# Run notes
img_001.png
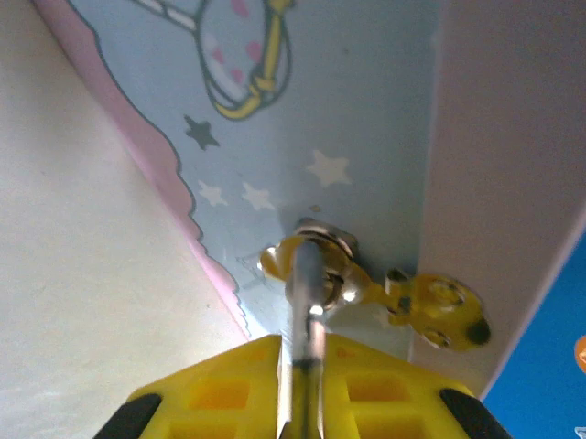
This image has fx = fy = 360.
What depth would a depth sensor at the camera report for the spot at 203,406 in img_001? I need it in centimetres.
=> 6.6
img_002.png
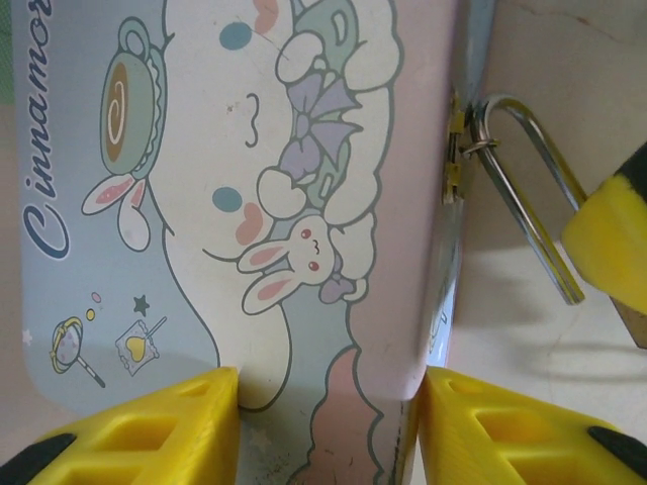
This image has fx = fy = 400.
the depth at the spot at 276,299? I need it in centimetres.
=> 8.3
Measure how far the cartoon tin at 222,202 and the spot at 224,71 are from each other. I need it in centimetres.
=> 2.8
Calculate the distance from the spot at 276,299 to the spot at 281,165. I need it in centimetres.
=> 2.8
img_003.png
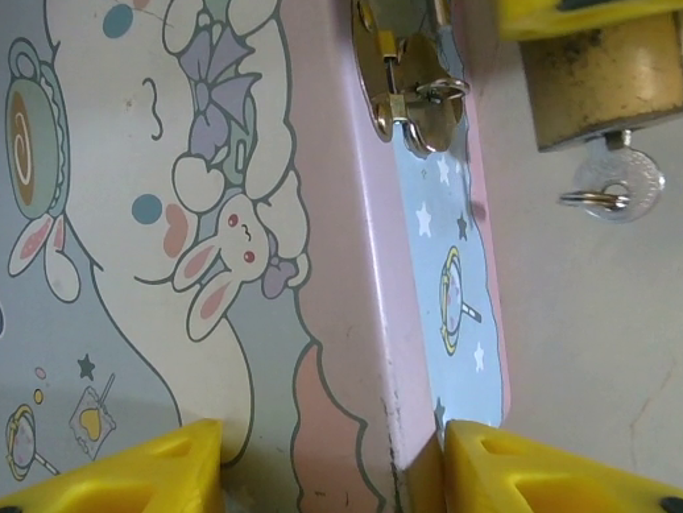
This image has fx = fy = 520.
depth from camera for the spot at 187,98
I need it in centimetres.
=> 8.3
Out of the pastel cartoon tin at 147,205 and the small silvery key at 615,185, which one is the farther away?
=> small silvery key
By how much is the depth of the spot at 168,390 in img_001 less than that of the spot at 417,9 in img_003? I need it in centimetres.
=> 3.3
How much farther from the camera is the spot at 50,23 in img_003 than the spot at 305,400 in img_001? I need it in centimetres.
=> 2.3
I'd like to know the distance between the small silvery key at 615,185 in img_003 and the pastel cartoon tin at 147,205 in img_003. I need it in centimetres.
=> 10.0
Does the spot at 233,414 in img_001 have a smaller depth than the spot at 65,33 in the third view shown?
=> yep
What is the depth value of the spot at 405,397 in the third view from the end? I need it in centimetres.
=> 6.6
